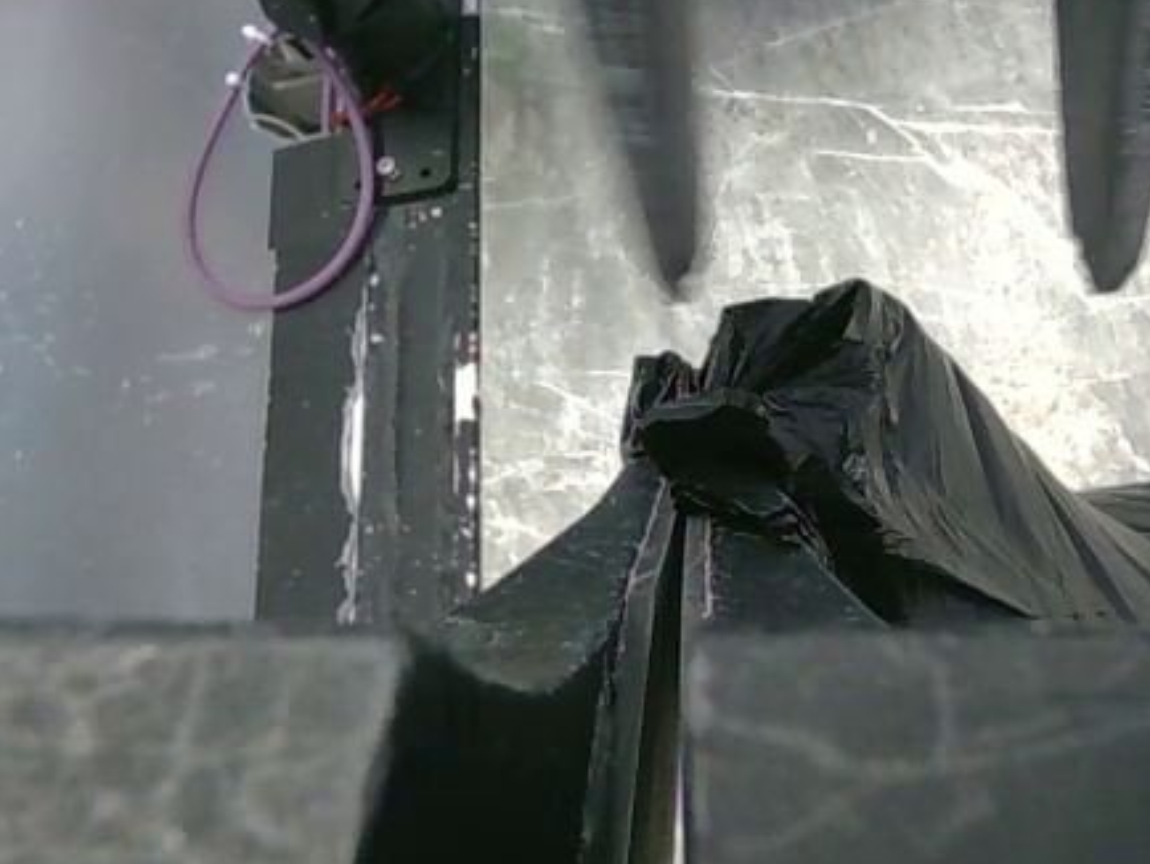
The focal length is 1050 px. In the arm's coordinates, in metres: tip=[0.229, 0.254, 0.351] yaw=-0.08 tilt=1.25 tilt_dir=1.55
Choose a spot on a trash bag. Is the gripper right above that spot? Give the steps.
Trash bag: at (828, 428)
Where the gripper would land: (867, 635)
Offset right in the image ≈ 0.020 m, ignoring height (the point only appears left of the landing spot because of the viewpoint)
Offset up in the image ≈ -0.001 m
Image right, in the arm's axes = (cos(yaw), sin(yaw)) = (cos(-0.08), sin(-0.08)) = (0.997, -0.080)
Image up, in the arm's axes = (-sin(yaw), cos(yaw)) = (0.080, 0.997)
Move = offset right × image right + offset up × image up = 0.020 × (0.997, -0.080) + (-0.001) × (0.080, 0.997) = (0.020, -0.003) m
Goal = tip + move = (0.229, 0.254) + (0.020, -0.003) = (0.249, 0.251) m
Length of the move = √(0.020² + (-0.003)²) = 0.02022 m
Lined up (within 0.02 m)? 0.02022 ≥ 0.02, so no
